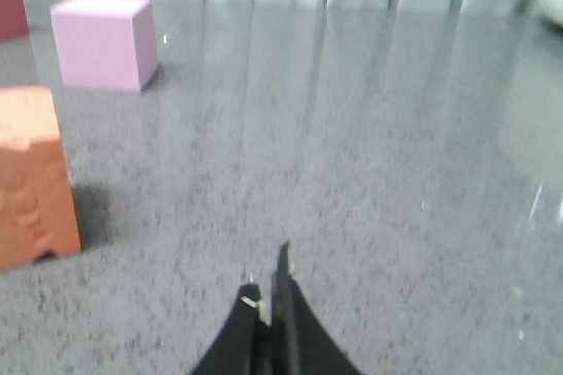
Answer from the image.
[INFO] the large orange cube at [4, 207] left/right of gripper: left
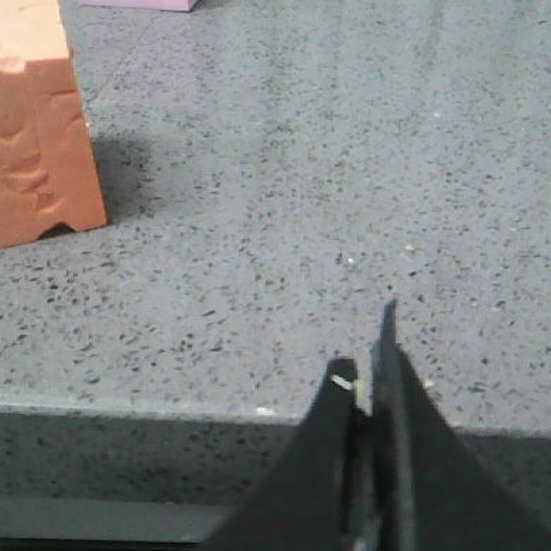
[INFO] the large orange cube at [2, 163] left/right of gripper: left
